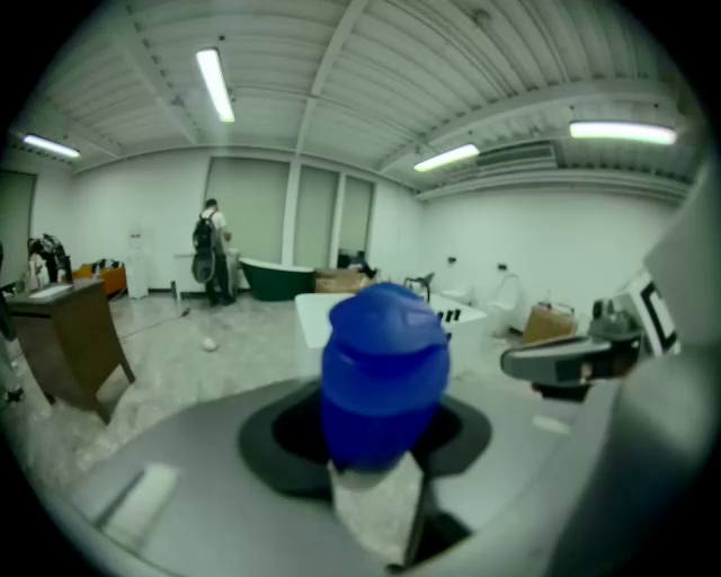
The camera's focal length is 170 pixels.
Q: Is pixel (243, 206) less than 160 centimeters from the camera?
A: no
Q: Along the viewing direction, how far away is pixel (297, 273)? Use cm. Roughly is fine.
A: 270 centimeters
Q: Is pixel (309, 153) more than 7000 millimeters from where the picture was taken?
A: no
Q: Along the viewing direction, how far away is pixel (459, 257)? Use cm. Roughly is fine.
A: 345 centimeters
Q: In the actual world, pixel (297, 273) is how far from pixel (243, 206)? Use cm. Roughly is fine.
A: 172 centimeters
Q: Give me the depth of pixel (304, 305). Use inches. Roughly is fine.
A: 43 inches
